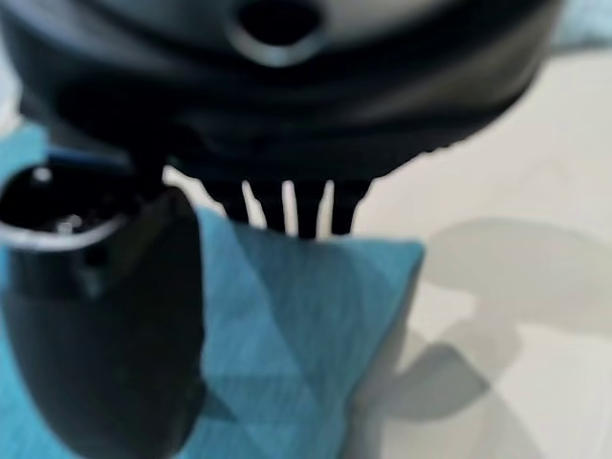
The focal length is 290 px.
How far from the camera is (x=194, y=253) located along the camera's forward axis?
0.260 ft

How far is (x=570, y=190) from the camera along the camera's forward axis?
0.740 ft

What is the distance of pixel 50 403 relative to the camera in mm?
65

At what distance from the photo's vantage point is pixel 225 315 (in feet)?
0.45

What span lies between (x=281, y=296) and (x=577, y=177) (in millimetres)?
256

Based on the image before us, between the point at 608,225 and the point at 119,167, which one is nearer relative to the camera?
the point at 119,167

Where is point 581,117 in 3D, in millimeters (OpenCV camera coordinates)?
(250, -110, 258)

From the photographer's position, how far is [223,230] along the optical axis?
0.474ft

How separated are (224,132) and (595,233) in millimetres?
260

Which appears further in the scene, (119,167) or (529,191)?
(529,191)

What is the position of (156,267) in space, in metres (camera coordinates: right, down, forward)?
(-0.034, 0.006, 0.066)

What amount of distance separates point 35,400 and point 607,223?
1.005ft

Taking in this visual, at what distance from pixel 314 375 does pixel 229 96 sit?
135mm

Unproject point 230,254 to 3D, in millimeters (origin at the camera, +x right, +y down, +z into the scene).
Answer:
(-37, 8, 143)

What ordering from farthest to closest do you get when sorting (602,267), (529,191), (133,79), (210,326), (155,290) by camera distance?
(529,191), (602,267), (210,326), (155,290), (133,79)

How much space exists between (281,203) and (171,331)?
2.95 inches

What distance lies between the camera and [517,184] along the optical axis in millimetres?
252

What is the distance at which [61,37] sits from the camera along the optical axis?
0.04m

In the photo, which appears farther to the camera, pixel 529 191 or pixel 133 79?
pixel 529 191

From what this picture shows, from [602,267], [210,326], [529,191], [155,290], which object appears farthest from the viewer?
[529,191]

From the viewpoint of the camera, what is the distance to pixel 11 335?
0.06 m

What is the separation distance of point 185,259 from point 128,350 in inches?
0.95

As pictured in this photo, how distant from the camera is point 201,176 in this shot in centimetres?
7.8
